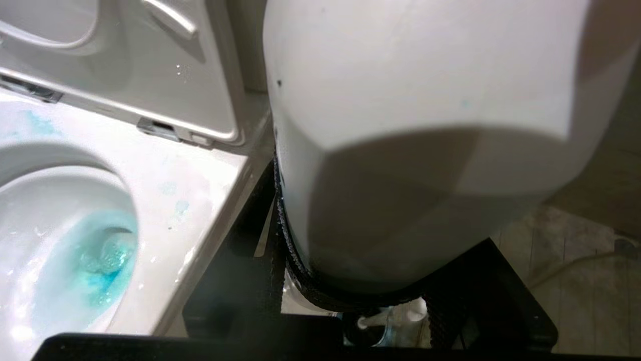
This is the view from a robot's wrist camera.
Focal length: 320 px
Between point <520, 265> and point <56, 110>, which is further from where the shot was taken?
Point <520, 265>
If I drew a straight line from point <201, 213> to point <603, 300>, how long would it be?
91.6 centimeters
How much distance separates the camera from point <90, 104>?
38.8 centimeters
distance point <56, 110> and point <137, 311>
27.9 centimeters
What is the depth value of point <137, 311>?
33.5 centimeters
I want to know how far point <520, 265> is from point <606, 298>.
20.8 centimeters
Give me the range from the camera to point <606, 298>.
75.2 centimeters
